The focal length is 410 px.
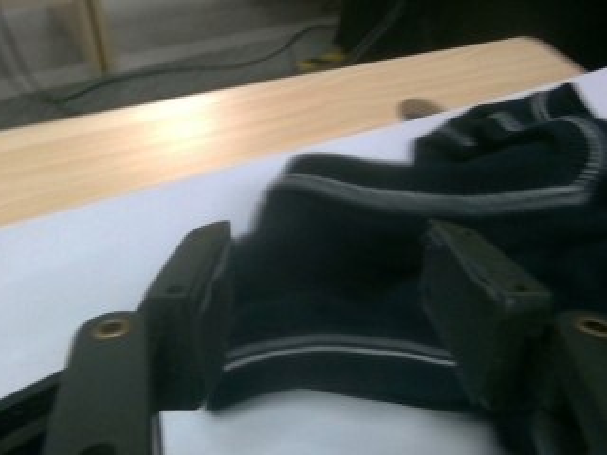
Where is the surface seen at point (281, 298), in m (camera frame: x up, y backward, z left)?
(-0.033, -0.190, 0.010)

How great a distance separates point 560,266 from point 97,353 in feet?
0.682

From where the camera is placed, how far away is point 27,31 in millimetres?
1393

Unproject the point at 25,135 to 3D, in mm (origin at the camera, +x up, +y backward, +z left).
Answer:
(63, -272, 190)

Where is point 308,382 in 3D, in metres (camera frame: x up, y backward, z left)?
(-0.068, -0.181, -0.002)

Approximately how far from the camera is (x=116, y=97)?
50.26 inches

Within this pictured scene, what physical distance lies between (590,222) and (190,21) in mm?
1737

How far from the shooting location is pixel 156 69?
1400mm

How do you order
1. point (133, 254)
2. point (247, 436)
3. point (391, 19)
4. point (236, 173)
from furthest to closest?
point (391, 19)
point (236, 173)
point (133, 254)
point (247, 436)

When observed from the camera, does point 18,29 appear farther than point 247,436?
Yes

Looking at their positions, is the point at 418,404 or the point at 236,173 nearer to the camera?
the point at 418,404

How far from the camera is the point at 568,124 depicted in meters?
0.234

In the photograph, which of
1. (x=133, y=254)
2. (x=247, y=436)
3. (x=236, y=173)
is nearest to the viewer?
(x=247, y=436)

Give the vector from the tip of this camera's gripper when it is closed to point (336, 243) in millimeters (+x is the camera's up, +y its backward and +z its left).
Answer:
(0, -79, -10)

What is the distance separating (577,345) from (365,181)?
5.33 inches

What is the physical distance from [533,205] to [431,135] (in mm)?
124

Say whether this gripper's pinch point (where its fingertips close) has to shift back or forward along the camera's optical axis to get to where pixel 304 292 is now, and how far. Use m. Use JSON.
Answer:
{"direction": "forward", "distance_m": 0.079}

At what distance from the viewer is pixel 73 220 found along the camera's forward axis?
0.707ft

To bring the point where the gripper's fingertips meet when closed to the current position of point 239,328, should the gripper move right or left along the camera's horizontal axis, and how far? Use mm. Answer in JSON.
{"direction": "left", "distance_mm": 33}

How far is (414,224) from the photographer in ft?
0.630

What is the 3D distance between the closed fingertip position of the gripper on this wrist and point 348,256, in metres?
0.084

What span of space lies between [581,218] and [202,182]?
0.661ft

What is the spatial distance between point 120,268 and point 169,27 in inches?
64.23

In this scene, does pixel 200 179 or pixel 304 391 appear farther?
pixel 200 179

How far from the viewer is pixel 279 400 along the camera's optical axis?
0.181 metres

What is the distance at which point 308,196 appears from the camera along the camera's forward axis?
0.190 m

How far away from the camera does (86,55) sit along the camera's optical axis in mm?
1329
